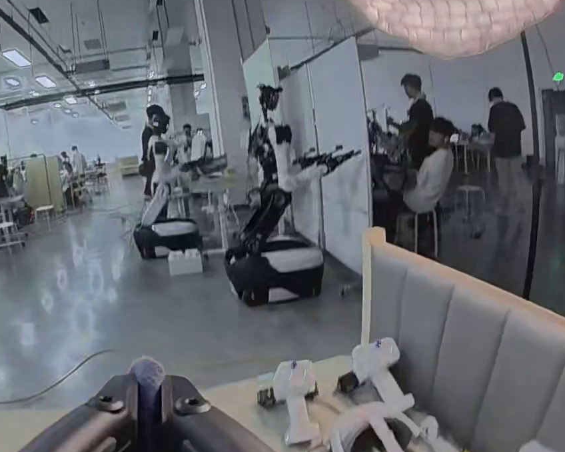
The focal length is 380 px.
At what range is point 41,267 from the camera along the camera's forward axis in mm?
3677

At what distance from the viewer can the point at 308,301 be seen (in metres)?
2.730

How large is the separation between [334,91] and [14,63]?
6.501 metres

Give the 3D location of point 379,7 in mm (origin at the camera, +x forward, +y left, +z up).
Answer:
(1052, -346, 653)

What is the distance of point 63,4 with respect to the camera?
19.993 feet

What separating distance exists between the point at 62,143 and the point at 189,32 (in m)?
3.345

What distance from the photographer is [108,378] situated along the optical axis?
1754 millimetres

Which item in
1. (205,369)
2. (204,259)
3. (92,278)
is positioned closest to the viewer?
(205,369)

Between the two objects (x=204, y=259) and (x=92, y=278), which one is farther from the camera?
(x=204, y=259)

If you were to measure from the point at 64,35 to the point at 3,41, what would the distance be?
150.1 cm

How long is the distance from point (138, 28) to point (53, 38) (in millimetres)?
1895

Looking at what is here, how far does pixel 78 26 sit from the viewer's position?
21.098ft

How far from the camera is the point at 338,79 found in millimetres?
2781

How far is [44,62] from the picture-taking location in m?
5.975

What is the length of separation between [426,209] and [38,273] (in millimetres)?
3945

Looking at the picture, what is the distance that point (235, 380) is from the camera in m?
1.798

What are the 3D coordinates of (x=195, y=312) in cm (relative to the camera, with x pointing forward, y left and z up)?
(260.8, 59.8, -61.9)

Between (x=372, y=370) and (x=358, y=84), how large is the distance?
2091 millimetres

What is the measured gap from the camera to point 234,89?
5755mm

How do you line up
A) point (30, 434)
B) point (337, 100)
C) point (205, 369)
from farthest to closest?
point (337, 100) > point (205, 369) > point (30, 434)

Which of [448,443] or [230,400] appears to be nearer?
[448,443]

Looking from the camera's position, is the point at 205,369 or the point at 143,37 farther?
the point at 143,37

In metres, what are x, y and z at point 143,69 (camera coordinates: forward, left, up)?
(7.047, 2.724, 3.305)
